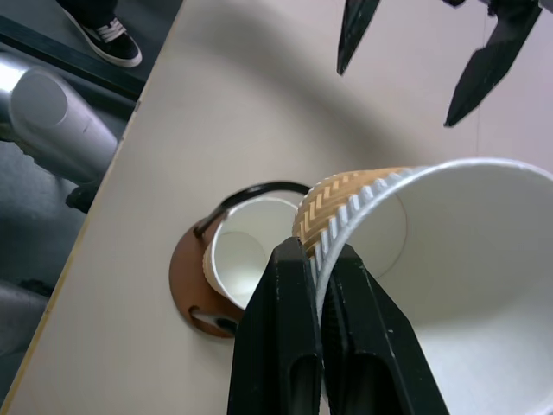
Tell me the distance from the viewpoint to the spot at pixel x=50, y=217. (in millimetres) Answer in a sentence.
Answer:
The spot at pixel x=50, y=217 is at a depth of 877 millimetres.
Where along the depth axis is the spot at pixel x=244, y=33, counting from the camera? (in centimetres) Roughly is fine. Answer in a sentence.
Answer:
The spot at pixel x=244, y=33 has a depth from the camera of 35 centimetres.
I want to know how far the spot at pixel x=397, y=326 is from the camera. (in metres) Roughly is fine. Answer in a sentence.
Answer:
In camera coordinates, the spot at pixel x=397, y=326 has a depth of 0.06 metres.
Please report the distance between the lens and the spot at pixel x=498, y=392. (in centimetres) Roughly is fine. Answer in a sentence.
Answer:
Looking through the camera, the spot at pixel x=498, y=392 is about 9 centimetres away.
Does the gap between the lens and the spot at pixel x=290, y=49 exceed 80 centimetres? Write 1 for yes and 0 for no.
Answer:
0
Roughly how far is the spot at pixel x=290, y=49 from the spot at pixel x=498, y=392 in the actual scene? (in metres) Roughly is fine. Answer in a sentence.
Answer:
The direct distance between the spot at pixel x=290, y=49 and the spot at pixel x=498, y=392 works out to 0.35 metres.
